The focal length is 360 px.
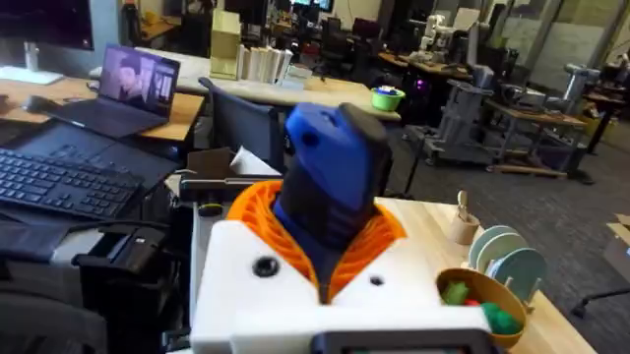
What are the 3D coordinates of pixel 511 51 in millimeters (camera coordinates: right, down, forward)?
(2218, -1392, 4158)

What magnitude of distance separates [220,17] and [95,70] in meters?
0.825

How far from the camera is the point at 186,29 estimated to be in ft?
15.165

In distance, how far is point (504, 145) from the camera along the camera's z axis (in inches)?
160.83

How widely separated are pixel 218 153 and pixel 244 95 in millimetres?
1121

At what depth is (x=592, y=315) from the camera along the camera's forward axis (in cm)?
213.7

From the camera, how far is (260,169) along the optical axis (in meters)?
1.119

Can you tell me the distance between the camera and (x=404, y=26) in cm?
583.3

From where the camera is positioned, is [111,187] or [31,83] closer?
[111,187]

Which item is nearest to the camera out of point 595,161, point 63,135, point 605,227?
point 63,135

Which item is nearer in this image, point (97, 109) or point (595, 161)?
point (97, 109)

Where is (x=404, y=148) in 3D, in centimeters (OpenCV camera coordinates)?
(99.0, -26.7, 421.4)

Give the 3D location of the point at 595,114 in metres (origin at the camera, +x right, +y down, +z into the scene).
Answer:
(4.119, -0.857, 5.372)

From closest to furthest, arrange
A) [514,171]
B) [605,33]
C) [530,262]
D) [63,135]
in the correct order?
[530,262], [63,135], [514,171], [605,33]

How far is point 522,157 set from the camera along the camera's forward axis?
4419 mm

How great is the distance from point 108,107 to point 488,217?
287.9 centimetres

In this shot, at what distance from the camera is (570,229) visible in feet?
10.381

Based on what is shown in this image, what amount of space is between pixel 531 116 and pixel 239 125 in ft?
11.524

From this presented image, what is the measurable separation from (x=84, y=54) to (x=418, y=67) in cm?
370.6

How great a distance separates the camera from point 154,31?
374.3 centimetres

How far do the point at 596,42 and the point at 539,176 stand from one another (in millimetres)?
2291

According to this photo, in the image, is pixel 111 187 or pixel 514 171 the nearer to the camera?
pixel 111 187

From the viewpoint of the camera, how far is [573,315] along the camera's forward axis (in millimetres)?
2104
